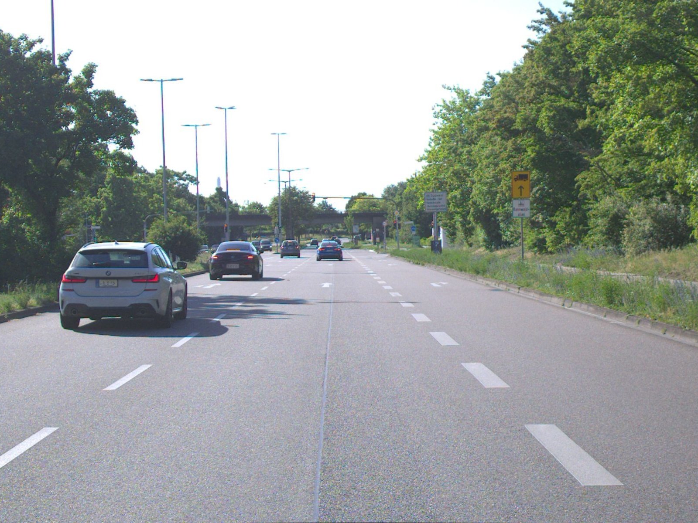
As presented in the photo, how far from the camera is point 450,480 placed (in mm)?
9538

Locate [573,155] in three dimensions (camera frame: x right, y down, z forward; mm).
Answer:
(9838, -4596, 65219)

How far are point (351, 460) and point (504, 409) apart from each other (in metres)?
3.34

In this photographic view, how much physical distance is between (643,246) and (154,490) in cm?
4307

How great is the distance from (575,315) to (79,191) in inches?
705

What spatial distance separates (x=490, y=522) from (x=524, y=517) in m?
0.29

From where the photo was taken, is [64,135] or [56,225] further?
[56,225]

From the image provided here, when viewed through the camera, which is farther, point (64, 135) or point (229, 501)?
point (64, 135)

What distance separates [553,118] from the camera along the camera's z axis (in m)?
65.1

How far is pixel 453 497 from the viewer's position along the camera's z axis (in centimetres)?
888

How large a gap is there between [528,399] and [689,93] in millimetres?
27593

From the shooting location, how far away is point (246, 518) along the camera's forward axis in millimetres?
8162

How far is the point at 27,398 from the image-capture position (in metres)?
14.5

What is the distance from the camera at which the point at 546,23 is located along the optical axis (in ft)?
231

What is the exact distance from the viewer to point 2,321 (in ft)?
85.8

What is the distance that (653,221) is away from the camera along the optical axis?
5103 centimetres

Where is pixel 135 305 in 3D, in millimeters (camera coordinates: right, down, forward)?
(-3368, 687, 23580)

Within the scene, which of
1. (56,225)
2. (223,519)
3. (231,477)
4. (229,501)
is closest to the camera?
(223,519)

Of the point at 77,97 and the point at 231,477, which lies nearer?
the point at 231,477

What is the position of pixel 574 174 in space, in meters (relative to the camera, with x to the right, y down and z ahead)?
(9.78, -3.74, 64.79)

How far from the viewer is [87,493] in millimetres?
9036

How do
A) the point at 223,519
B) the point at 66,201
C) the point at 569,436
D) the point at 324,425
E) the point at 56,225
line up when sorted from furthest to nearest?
the point at 56,225, the point at 66,201, the point at 324,425, the point at 569,436, the point at 223,519

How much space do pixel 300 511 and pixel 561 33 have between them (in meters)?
62.9
